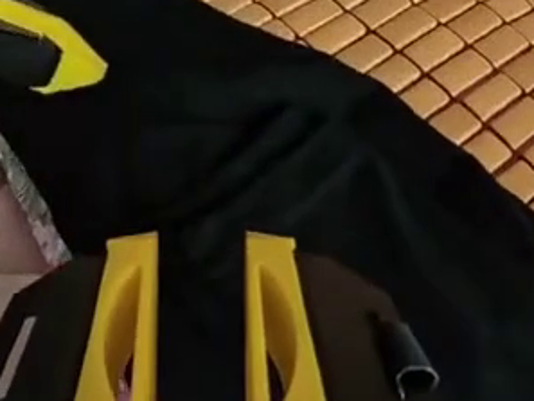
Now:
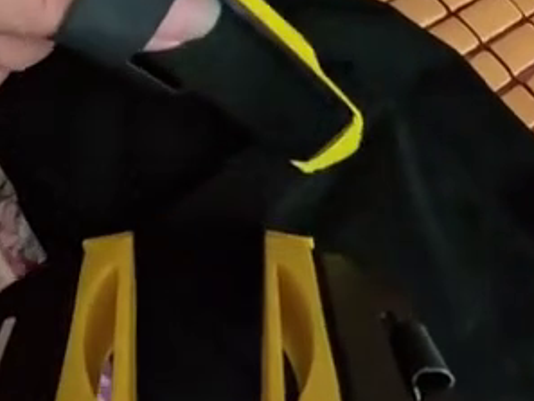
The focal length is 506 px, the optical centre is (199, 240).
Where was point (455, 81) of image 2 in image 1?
[382, 109]
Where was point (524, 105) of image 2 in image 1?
[455, 122]
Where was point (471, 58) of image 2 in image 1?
[405, 90]
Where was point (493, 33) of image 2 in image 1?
[434, 63]
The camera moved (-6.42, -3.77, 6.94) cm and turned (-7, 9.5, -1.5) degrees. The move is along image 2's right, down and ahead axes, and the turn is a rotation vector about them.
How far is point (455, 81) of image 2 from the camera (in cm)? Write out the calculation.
Match in image 1: (382, 109)
Lens distortion: too large to triangulate
Estimated depth ~ 23.4 cm
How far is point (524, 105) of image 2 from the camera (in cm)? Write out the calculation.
Match in image 1: (455, 122)
Lens distortion: too large to triangulate
Estimated depth ~ 25.4 cm
